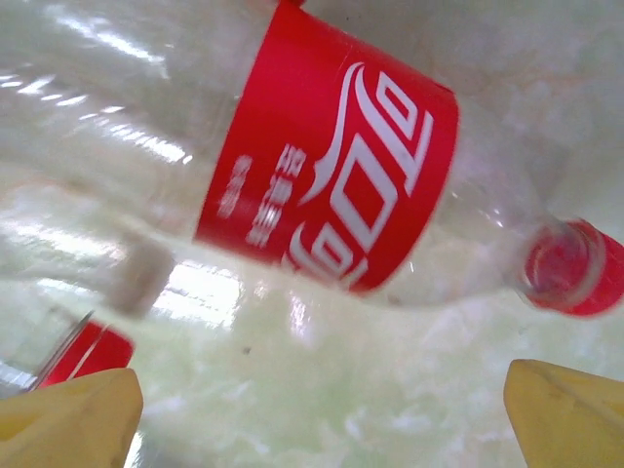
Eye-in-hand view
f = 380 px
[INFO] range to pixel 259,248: 8.4 cm
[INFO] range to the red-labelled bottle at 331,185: 7.6 cm
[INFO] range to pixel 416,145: 7.8 cm
